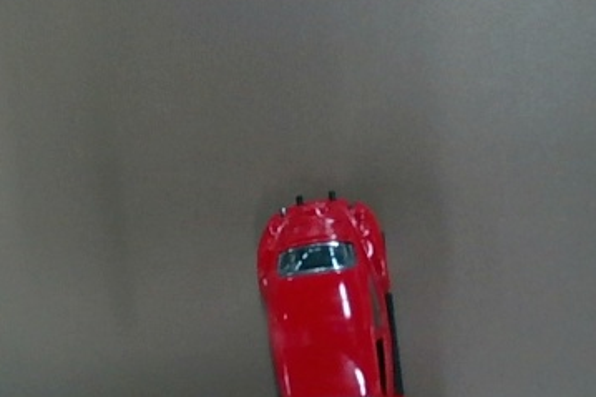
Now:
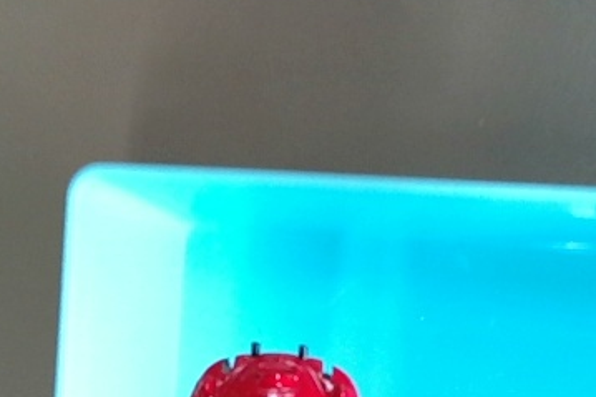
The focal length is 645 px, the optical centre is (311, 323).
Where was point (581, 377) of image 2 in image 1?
out of view
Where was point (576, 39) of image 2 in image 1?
[142, 382]
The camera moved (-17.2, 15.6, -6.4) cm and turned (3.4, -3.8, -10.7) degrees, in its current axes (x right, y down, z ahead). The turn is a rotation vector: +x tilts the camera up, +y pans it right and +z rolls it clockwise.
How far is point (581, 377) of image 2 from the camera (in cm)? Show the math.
In image 1: out of view, so can't triangulate
Depth ≈ 30.3 cm
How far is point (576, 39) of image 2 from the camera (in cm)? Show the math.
In image 1: (142, 382)
Lens distortion: small
Corrected for the turn = (142, 382) rotated by (-3.4, 3.8, 10.7) degrees = (175, 391)
Disparity in x = 175 - 576 = -401 px
Pixels from centre = 175 - 311 = -136 px
Depth = (focal length * move right - pixels from centre * move ahead) / disparity = (645 * (-17.2) - (-136) * (-6.4)) / (-401) = (-11094 - 870.4) / (-401) = -11964.4 / (-401) = 29.8 cm
